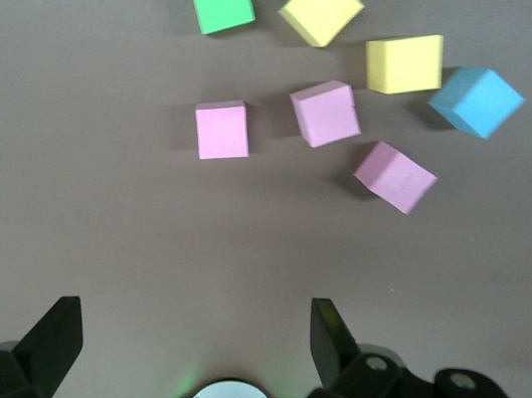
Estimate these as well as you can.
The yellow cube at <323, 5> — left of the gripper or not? Nope
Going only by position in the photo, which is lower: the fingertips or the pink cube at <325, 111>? The fingertips
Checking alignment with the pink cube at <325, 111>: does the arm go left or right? Right
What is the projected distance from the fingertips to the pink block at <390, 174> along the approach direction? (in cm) 33.3 centimetres
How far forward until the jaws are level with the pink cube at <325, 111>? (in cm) 31.3 centimetres
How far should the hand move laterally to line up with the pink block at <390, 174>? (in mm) 226 millimetres to the right
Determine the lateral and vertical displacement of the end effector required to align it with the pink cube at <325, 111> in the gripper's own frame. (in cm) 13.5 centimetres to the right, then 11.0 centimetres up
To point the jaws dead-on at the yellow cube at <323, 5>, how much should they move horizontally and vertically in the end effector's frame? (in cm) 12.4 centimetres to the right, then 22.4 centimetres up
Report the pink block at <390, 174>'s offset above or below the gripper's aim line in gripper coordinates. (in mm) 32 millimetres up
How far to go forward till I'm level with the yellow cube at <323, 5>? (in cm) 28.7 centimetres
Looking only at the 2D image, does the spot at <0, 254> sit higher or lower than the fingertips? Higher
